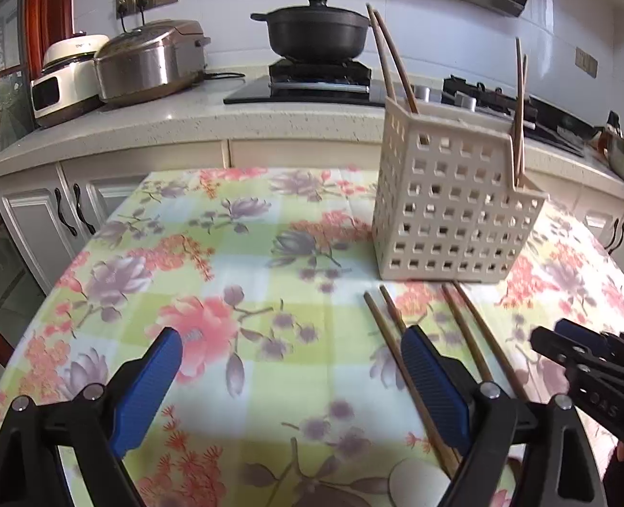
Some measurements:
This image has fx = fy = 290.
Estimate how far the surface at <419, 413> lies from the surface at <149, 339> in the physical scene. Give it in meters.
0.204
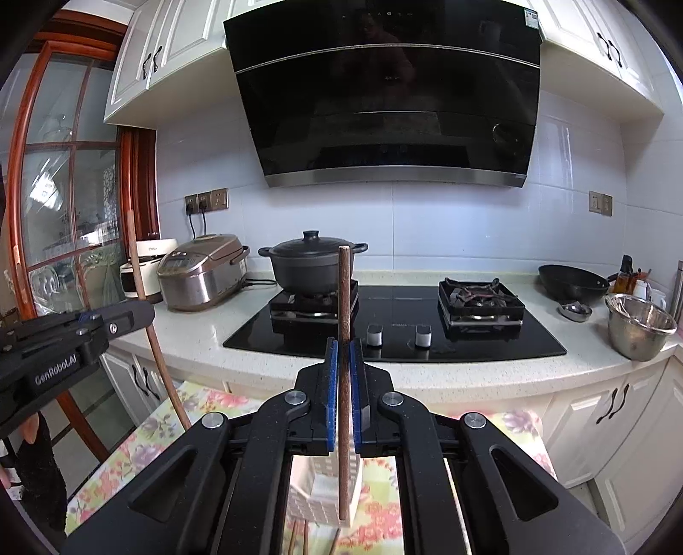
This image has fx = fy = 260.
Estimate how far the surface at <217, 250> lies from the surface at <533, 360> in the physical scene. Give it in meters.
0.911
